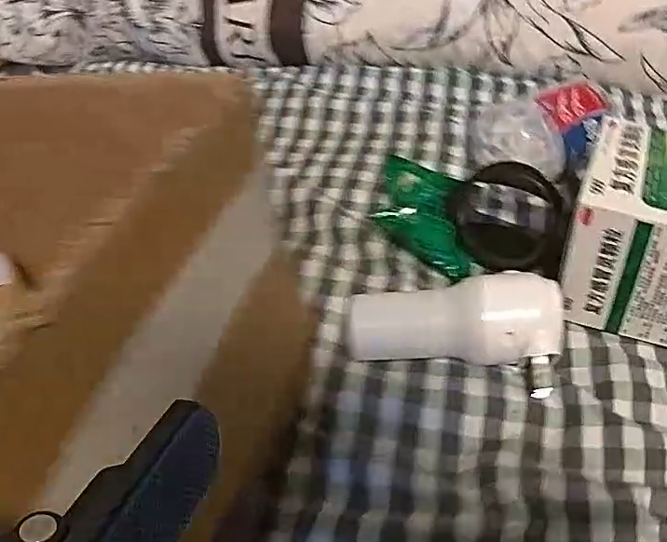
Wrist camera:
Operator: Which of these two is further from the camera: the green-and-white carton seen at 648,240, the brown cardboard box seen at 37,258?
Robot: brown cardboard box
Operator: Which is farther away in this picture, the spot seen at 456,318 or the green foil packet seen at 422,210?
Robot: green foil packet
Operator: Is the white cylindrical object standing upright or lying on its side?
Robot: It is lying on its side.
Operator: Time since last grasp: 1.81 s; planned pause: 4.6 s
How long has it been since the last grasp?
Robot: 1.81 s
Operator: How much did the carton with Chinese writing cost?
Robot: Can't tell from the photo.
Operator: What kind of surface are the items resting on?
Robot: They are on a dark-and-white checked cloth.
